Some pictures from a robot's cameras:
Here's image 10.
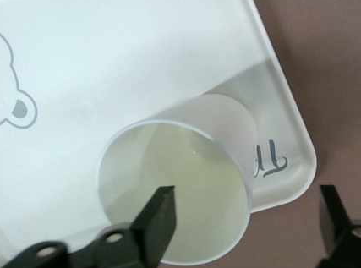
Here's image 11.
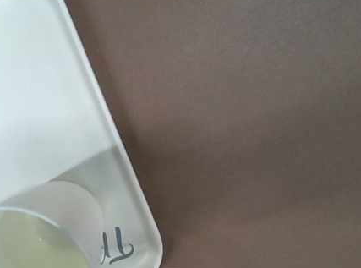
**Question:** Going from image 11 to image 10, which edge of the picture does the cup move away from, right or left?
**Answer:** left

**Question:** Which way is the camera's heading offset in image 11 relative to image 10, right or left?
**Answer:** right

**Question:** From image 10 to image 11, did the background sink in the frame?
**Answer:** yes

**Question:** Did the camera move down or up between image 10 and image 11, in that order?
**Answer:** up

